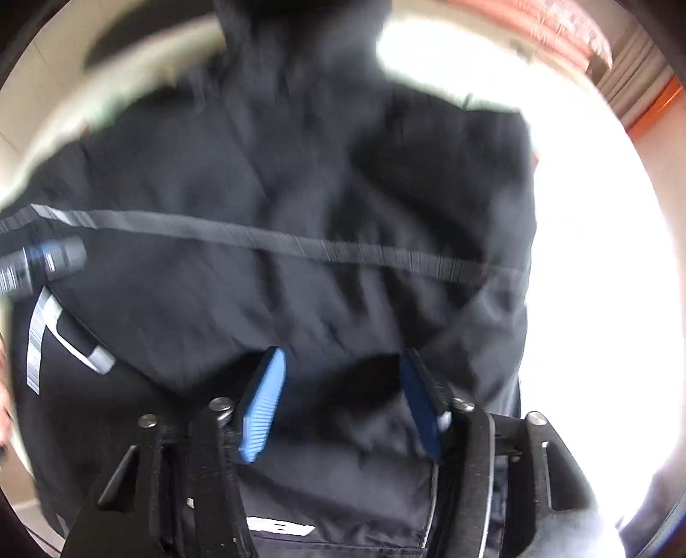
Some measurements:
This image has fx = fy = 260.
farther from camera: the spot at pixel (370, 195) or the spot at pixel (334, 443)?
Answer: The spot at pixel (370, 195), by depth.
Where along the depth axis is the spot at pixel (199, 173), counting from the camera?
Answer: 120 mm, roughly.
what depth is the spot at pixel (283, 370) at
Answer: That's 113 mm.
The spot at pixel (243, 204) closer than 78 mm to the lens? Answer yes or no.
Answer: no
